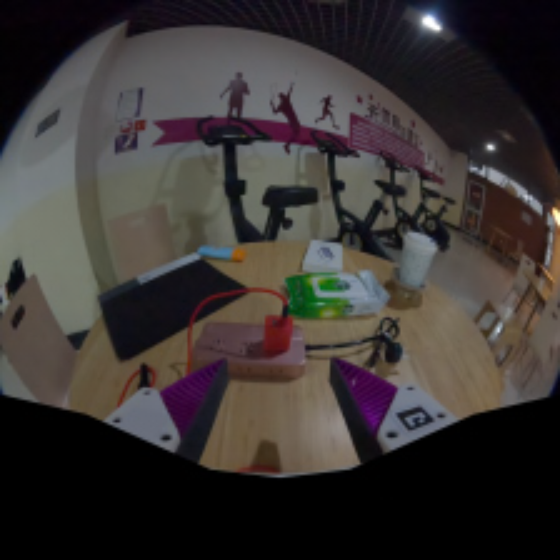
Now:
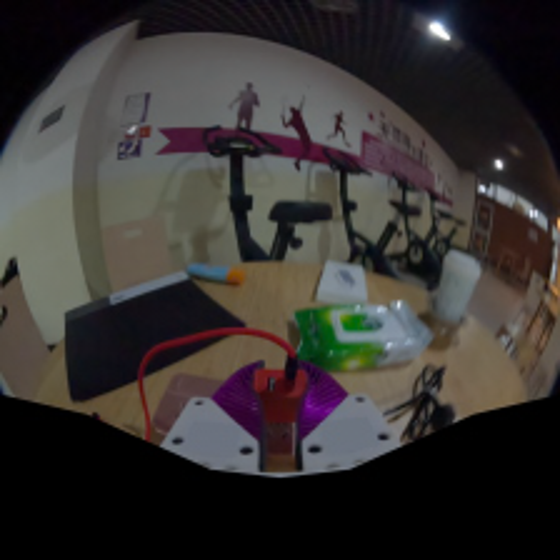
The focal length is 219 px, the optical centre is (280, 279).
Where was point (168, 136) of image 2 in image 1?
[163, 128]
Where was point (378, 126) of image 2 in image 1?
[367, 108]
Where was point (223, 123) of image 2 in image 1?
[215, 113]
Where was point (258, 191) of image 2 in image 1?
[250, 174]
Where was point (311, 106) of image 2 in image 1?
[299, 91]
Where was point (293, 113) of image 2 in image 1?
[282, 99]
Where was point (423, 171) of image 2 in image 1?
[413, 150]
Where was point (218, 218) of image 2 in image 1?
[214, 202]
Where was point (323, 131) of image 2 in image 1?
[312, 115]
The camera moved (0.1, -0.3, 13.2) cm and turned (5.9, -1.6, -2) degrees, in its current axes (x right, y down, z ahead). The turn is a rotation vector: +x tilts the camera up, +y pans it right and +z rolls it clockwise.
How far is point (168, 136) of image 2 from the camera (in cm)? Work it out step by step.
Same point in image 1: (163, 128)
Lens distortion: too large to triangulate
Depth ≈ 126.4 cm
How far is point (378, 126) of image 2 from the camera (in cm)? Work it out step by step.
Same point in image 1: (367, 108)
Lens distortion: too large to triangulate
Depth ≈ 225.5 cm
